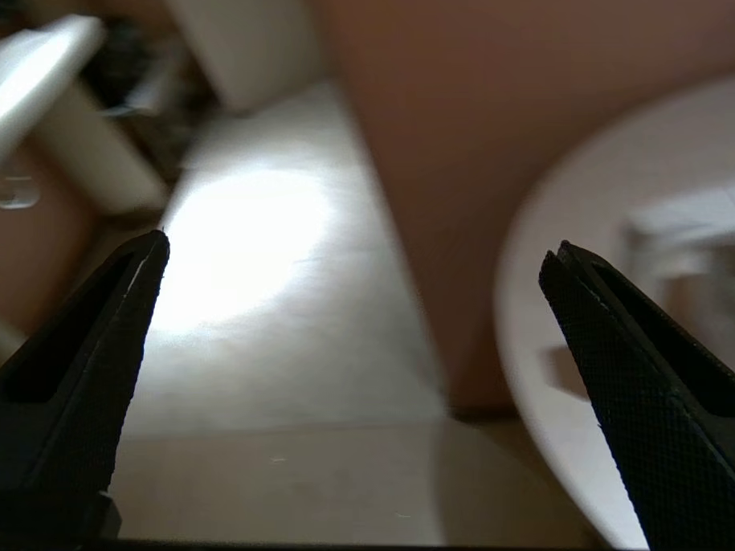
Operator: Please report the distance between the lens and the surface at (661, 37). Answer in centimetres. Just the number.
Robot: 57.7
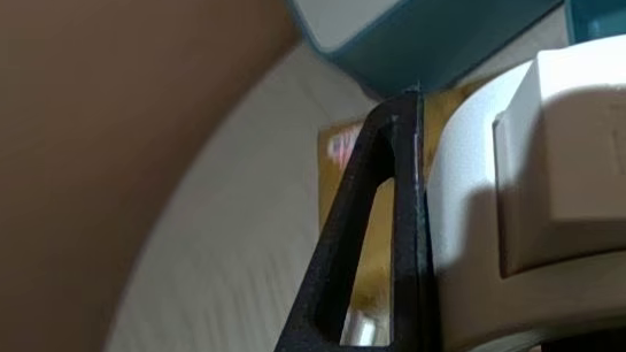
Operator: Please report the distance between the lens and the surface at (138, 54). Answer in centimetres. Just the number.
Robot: 49.6
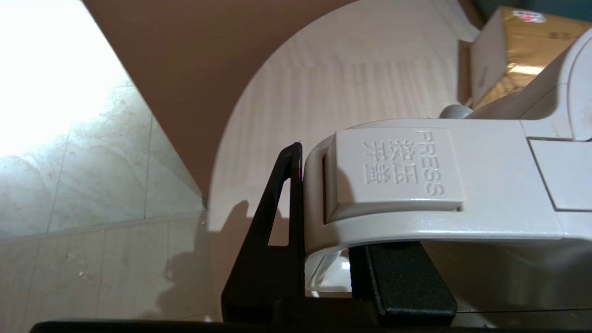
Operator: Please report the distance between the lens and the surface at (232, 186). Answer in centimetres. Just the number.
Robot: 26.6
